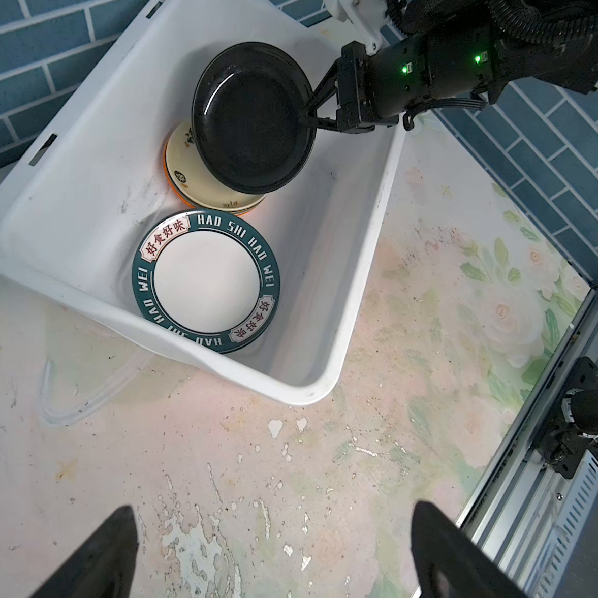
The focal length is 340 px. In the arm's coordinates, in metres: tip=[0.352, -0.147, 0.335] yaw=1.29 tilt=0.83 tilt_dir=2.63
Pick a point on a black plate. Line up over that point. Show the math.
Black plate: pixel (246, 125)
Spot straight below the gripper: (198, 469)
Error right in the picture ≈ 0.026 m
Error up in the picture ≈ 0.361 m
Picture right, in the arm's axes = (cos(yaw), sin(yaw)) = (cos(1.29), sin(1.29)) = (0.277, 0.961)
Picture up, in the arm's axes = (-sin(yaw), cos(yaw)) = (-0.961, 0.277)
Move = error right × picture right + error up × picture up = 0.026 × (0.277, 0.961) + 0.361 × (-0.961, 0.277) = (-0.340, 0.125) m
Goal = tip + move = (0.352, -0.147) + (-0.340, 0.125) = (0.012, -0.022) m
Distance to move = √((-0.340)² + 0.125²) = 0.362 m
Lined up before the move (within 0.02 m)? 0.362 ≥ 0.02, so no
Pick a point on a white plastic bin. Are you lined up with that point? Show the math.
White plastic bin: pixel (94, 162)
Spot straight below the gripper: (198, 469)
Error right in the picture ≈ -0.127 m
Error up in the picture ≈ 0.272 m
Picture right, in the arm's axes = (cos(yaw), sin(yaw)) = (cos(1.29), sin(1.29)) = (0.277, 0.961)
Picture up, in the arm's axes = (-sin(yaw), cos(yaw)) = (-0.961, 0.277)
Move = error right × picture right + error up × picture up = -0.127 × (0.277, 0.961) + 0.272 × (-0.961, 0.277) = (-0.297, -0.047) m
Goal = tip + move = (0.352, -0.147) + (-0.297, -0.047) = (0.055, -0.194) m
Distance to move = √((-0.297)² + (-0.047)²) = 0.301 m
Lined up (within 0.02 m)? 0.301 ≥ 0.02, so no
